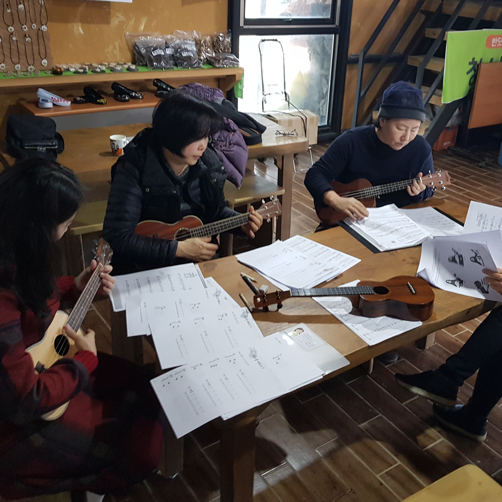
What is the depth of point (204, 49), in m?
4.800
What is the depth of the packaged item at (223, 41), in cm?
491.9
